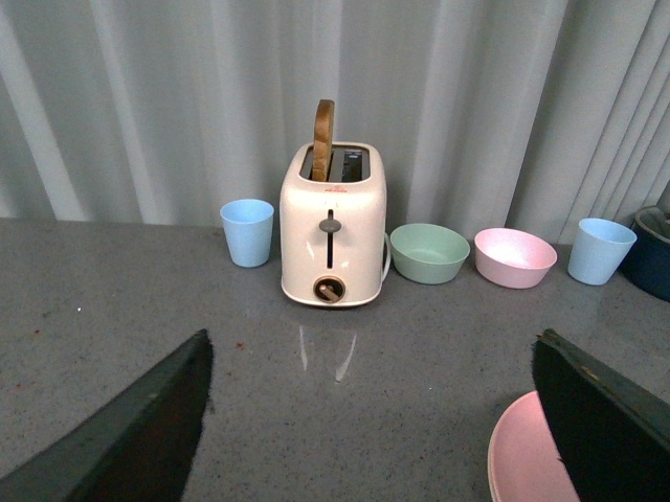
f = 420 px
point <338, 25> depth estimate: 575 mm
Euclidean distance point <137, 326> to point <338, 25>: 483 mm
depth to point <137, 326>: 520 mm
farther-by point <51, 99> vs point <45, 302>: 88 mm
